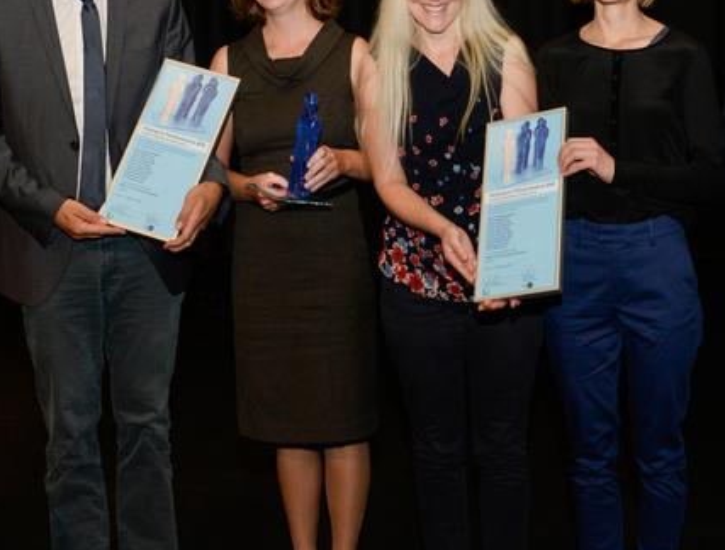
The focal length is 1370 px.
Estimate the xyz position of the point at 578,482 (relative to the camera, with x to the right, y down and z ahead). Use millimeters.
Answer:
(452, 437, 2893)

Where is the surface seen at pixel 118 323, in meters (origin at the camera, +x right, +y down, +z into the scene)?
(-0.54, 0.11, 3.03)

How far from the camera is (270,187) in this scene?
2890 mm

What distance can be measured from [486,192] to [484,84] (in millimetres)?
286

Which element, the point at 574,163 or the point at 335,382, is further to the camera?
the point at 335,382

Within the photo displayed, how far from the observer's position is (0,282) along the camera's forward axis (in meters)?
3.00

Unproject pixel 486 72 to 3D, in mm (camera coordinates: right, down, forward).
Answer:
(255, -418, 2825)

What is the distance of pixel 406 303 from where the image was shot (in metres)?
2.92

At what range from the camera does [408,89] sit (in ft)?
9.41

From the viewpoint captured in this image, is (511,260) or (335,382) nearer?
(511,260)

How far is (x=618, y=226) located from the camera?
106 inches

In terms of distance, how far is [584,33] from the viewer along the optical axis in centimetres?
280

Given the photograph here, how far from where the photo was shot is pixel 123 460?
3.13 m

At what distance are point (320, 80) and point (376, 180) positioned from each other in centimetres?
27

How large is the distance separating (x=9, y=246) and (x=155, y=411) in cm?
49

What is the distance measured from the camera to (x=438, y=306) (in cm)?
288

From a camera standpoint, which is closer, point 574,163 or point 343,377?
point 574,163

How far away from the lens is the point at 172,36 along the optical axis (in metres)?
3.05

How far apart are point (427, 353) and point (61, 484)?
0.88 meters

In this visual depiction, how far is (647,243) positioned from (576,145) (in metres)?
0.26

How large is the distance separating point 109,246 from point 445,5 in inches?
34.9
